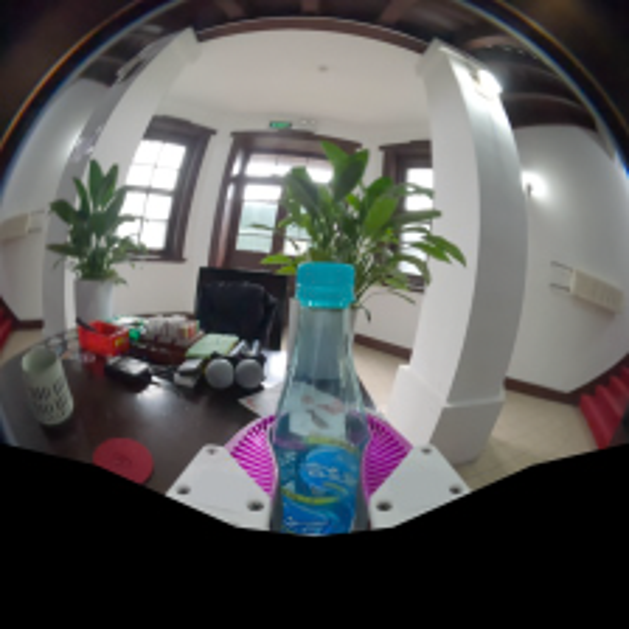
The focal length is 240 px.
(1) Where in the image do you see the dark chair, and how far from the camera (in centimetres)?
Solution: (x=237, y=299), 94.3cm
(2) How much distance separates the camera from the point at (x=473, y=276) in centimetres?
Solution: 87.8cm
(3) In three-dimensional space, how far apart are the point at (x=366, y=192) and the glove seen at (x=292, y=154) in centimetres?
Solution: not found
